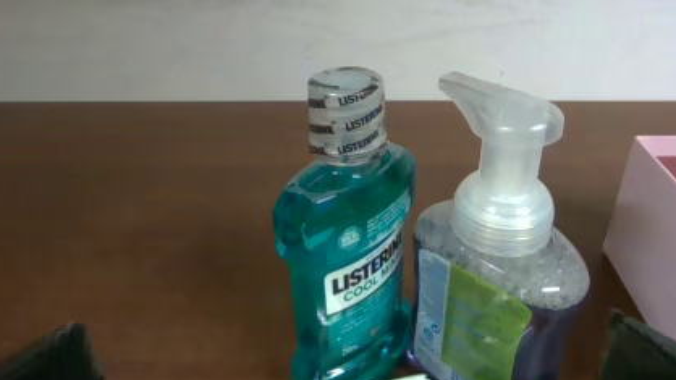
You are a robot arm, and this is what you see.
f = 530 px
> how far behind pixel (x=272, y=190), depth-wise, is pixel (x=659, y=125)?
Options: 15 cm | 4 cm | 8 cm
8 cm
> What is the depth value of pixel (x=288, y=299)?
Options: 35 cm | 17 cm
35 cm
> Compute the depth of pixel (x=463, y=262) in camera coordinates.
Options: 14 cm | 9 cm | 23 cm | 37 cm
23 cm
> For this image, determine the depth of pixel (x=287, y=20).
Options: 30 cm | 111 cm | 58 cm | 214 cm
58 cm
